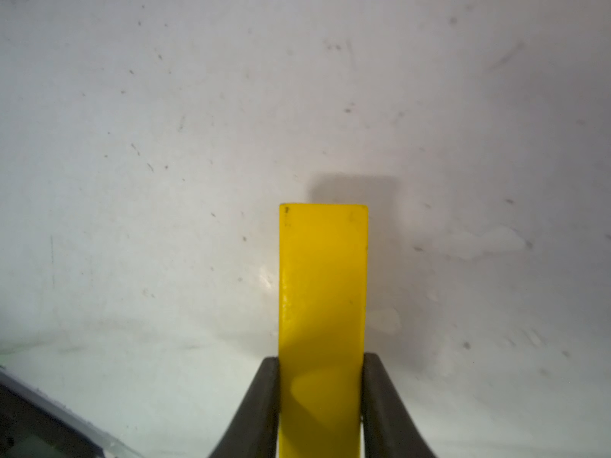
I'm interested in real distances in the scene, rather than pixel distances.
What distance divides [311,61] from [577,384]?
157 millimetres

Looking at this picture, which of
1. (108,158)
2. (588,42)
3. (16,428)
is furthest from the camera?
(16,428)

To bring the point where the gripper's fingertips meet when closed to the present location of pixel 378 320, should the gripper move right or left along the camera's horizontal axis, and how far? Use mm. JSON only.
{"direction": "right", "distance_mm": 26}

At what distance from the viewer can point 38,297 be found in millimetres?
152

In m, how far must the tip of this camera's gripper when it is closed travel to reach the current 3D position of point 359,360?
0.020

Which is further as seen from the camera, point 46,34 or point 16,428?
point 16,428

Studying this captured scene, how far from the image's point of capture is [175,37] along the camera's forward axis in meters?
0.116

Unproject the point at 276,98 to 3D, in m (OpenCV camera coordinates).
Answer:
(-0.012, -0.051, 0.108)

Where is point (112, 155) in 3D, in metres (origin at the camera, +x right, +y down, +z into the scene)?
(-0.094, -0.034, 0.130)

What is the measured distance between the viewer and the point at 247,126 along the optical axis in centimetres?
11.3

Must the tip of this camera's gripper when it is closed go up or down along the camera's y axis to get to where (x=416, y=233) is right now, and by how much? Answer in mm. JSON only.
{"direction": "up", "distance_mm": 47}

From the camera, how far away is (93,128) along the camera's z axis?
0.131m

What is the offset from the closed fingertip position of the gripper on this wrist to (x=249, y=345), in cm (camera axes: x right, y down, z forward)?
(-3.2, 0.3, 3.0)

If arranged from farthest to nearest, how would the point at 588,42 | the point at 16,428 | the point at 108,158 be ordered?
the point at 16,428 → the point at 108,158 → the point at 588,42

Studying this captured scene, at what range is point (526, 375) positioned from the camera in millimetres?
98

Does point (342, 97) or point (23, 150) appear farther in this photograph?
point (23, 150)

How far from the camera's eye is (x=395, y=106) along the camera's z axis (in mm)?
98

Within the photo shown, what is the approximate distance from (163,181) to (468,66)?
136 millimetres

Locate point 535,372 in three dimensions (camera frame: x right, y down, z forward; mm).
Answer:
(91, 53, 97)

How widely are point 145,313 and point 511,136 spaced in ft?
0.586

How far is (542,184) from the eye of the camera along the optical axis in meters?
0.090

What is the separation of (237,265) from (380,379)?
0.074 metres

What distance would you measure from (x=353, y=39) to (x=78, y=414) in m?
0.231

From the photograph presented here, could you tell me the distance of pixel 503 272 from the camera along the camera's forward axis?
9.6cm

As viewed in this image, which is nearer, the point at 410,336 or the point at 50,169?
the point at 410,336

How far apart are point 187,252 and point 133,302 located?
41 mm

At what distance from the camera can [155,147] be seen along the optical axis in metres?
0.124
